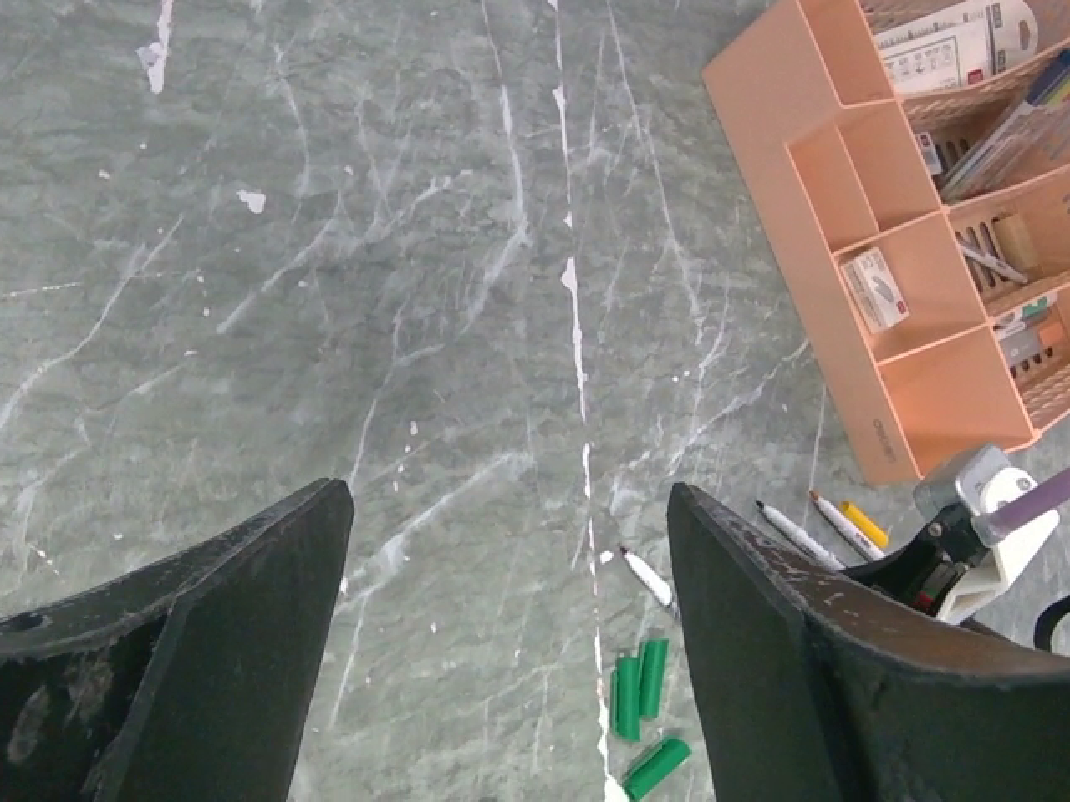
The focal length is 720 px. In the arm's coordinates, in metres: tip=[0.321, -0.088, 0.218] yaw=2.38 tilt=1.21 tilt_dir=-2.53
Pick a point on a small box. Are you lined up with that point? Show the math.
Small box: pixel (870, 279)
Spot straight below the gripper: (307, 552)
Error right in the picture ≈ 0.348 m
Error up in the picture ≈ 0.198 m
Picture right, in the arm's axes = (cos(yaw), sin(yaw)) = (cos(2.38), sin(2.38)) = (-0.724, 0.690)
Picture up, in the arm's axes = (-sin(yaw), cos(yaw)) = (-0.690, -0.724)
Move = error right × picture right + error up × picture up = 0.348 × (-0.724, 0.690) + 0.198 × (-0.690, -0.724) = (-0.389, 0.097) m
New position = tip + move = (0.321, -0.088) + (-0.389, 0.097) = (-0.068, 0.009) m
Distance to move = √((-0.389)² + 0.097²) = 0.401 m
Lined up (within 0.02 m)? 0.401 ≥ 0.02, so no
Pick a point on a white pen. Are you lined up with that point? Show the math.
White pen: pixel (831, 517)
Spot straight below the gripper: (307, 552)
Error right in the picture ≈ 0.338 m
Error up in the picture ≈ 0.039 m
Picture right, in the arm's axes = (cos(yaw), sin(yaw)) = (cos(2.38), sin(2.38)) = (-0.724, 0.690)
Picture up, in the arm's axes = (-sin(yaw), cos(yaw)) = (-0.690, -0.724)
Move = error right × picture right + error up × picture up = 0.338 × (-0.724, 0.690) + 0.039 × (-0.690, -0.724) = (-0.272, 0.205) m
New position = tip + move = (0.321, -0.088) + (-0.272, 0.205) = (0.049, 0.117) m
Distance to move = √((-0.272)² + 0.205²) = 0.341 m
Lined up (within 0.02 m)? 0.341 ≥ 0.02, so no
